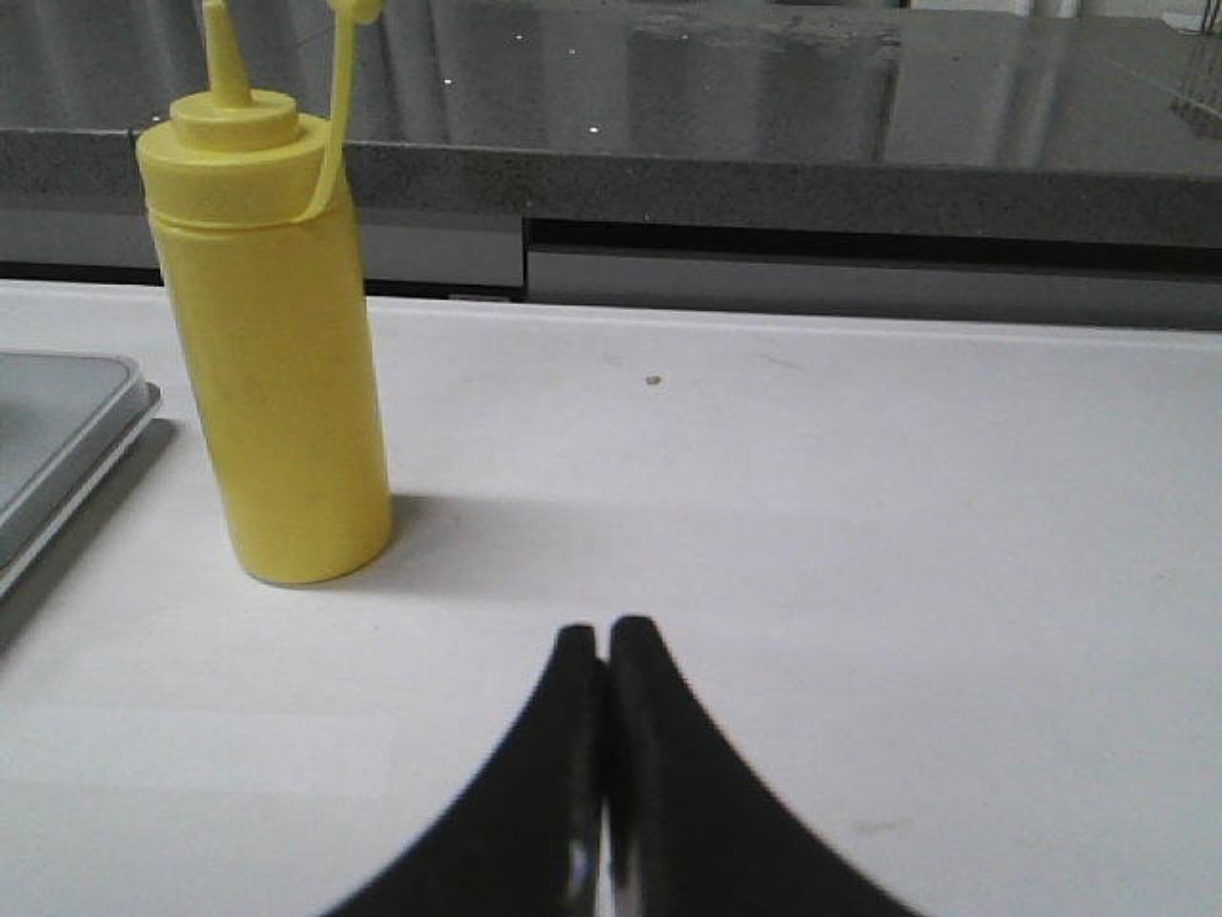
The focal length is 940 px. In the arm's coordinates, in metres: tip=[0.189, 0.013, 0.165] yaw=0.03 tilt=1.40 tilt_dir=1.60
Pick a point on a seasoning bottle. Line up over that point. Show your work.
Seasoning bottle: pixel (273, 344)
Going straight down, the gripper lands: below the picture
Offset right in the picture ≈ -0.111 m
Offset up in the picture ≈ 0.192 m
Picture right, in the arm's axes = (cos(yaw), sin(yaw)) = (cos(0.03), sin(0.03)) = (1.000, 0.030)
Picture up, in the arm's axes = (-sin(yaw), cos(yaw)) = (-0.030, 1.000)
Move = offset right × picture right + offset up × picture up = -0.111 × (1.000, 0.030) + 0.192 × (-0.030, 1.000) = (-0.117, 0.189) m
Goal = tip + move = (0.189, 0.013) + (-0.117, 0.189) = (0.072, 0.202) m
Distance to move = √((-0.117)² + 0.189²) = 0.222 m
Already lined up (within 0.02 m)? 0.222 ≥ 0.02, so no
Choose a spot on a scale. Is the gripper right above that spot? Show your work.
Scale: pixel (60, 451)
Going straight down, the gripper lands: below the picture
Offset right in the picture ≈ -0.219 m
Offset up in the picture ≈ 0.233 m
Picture right, in the arm's axes = (cos(yaw), sin(yaw)) = (cos(0.03), sin(0.03)) = (1.000, 0.030)
Picture up, in the arm's axes = (-sin(yaw), cos(yaw)) = (-0.030, 1.000)
Move = offset right × picture right + offset up × picture up = -0.219 × (1.000, 0.030) + 0.233 × (-0.030, 1.000) = (-0.226, 0.226) m
Goal = tip + move = (0.189, 0.013) + (-0.226, 0.226) = (-0.037, 0.239) m
Distance to move = √((-0.226)² + 0.226²) = 0.320 m
Lined up (within 0.02 m)? 0.320 ≥ 0.02, so no
